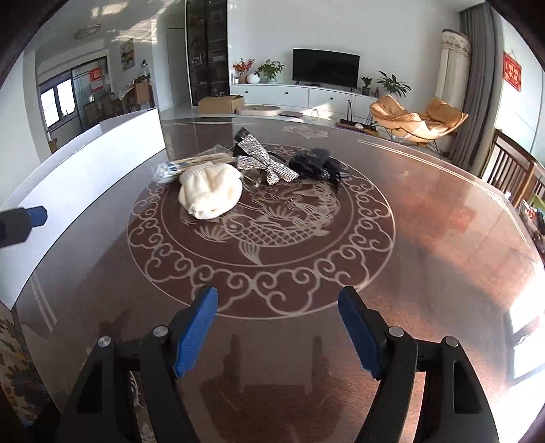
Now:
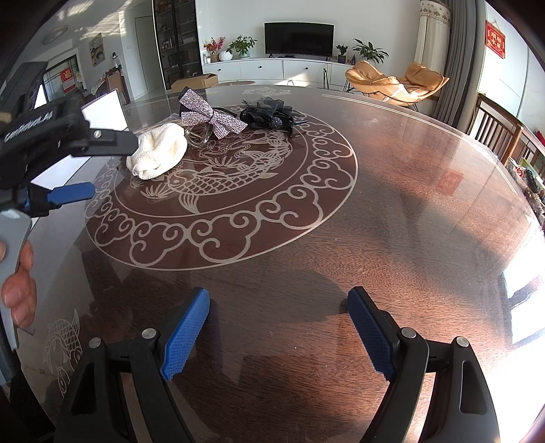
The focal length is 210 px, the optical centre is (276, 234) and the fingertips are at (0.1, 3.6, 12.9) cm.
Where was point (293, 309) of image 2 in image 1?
[347, 355]
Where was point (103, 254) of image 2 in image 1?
[159, 291]
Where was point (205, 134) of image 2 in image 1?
[257, 178]
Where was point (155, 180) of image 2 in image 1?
[209, 221]
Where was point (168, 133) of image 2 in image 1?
[225, 176]
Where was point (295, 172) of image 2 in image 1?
[345, 232]
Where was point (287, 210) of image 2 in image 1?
[340, 269]
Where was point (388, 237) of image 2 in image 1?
[419, 297]
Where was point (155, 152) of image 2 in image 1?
[214, 194]
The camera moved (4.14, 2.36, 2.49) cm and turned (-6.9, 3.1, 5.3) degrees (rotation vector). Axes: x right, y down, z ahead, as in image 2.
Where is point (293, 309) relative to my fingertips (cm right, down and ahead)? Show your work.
In image 1: (347, 355)
Lens distortion: too large to triangulate
Depth by eye ≈ 11.4 cm
Right of the camera ≈ 1.0 cm
Down from the camera ≈ 4.3 cm
Offset = (right, down, depth) − fingertips = (1.0, 4.3, 11.4) − (0.1, 3.6, 12.9) = (0.9, 0.7, -1.5) cm
Between the fingers? yes
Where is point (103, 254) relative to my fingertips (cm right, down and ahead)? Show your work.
In image 1: (159, 291)
Lens distortion: too large to triangulate
Depth by eye ≈ 13.6 cm
Right of the camera ≈ -15.0 cm
Down from the camera ≈ 1.8 cm
Offset = (right, down, depth) − fingertips = (-15.0, 1.8, 13.6) − (0.1, 3.6, 12.9) = (-15.1, -1.8, 0.7) cm
Between the fingers? no
